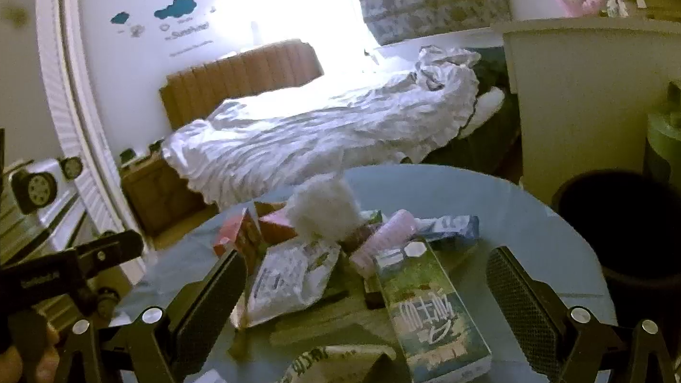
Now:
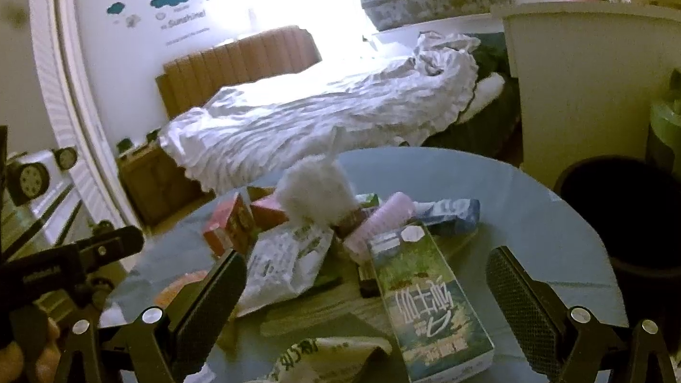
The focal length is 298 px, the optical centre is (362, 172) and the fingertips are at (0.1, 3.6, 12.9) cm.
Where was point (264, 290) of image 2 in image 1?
[274, 302]
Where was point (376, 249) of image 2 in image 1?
[381, 263]
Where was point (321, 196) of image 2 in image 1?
[329, 213]
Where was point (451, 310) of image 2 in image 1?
[452, 319]
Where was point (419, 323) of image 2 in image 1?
[422, 332]
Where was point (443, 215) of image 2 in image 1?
[444, 232]
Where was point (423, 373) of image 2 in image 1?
[425, 377]
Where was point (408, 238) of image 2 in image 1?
[411, 253]
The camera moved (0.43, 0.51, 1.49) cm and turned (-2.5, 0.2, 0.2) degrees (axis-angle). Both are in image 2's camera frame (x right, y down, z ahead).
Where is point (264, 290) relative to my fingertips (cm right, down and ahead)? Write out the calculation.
In image 1: (274, 302)
Lens distortion: too large to triangulate
Depth by eye ≈ 21.7 cm
Right of the camera ≈ -7.9 cm
Down from the camera ≈ 9.5 cm
Offset = (right, down, depth) - fingertips = (-7.9, 9.5, 21.7) - (0.1, 3.6, 12.9) = (-8.0, 5.9, 8.8) cm
Would the fingertips close on that exact spot? no
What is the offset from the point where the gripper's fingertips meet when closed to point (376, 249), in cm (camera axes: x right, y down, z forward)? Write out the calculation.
In image 1: (381, 263)
Lens distortion: small
Corrected for the turn = (381, 263) rotated by (2.5, -0.2, -0.2) degrees = (380, 249)
Parallax in x = 380 - 376 = 4 px, too small to triangulate
Depth by eye ≈ 21.3 cm
Right of the camera = (x - centre x) * depth / focal length = (376 - 362) * 21.3 / 298 = 1.0 cm
Down from the camera = (y - centre y) * depth / focal length = (249 - 172) * 21.3 / 298 = 5.5 cm
Offset = (right, down, depth) - fingertips = (1.0, 5.5, 21.3) - (0.1, 3.6, 12.9) = (0.9, 1.9, 8.4) cm
Would the fingertips close on that exact spot? no
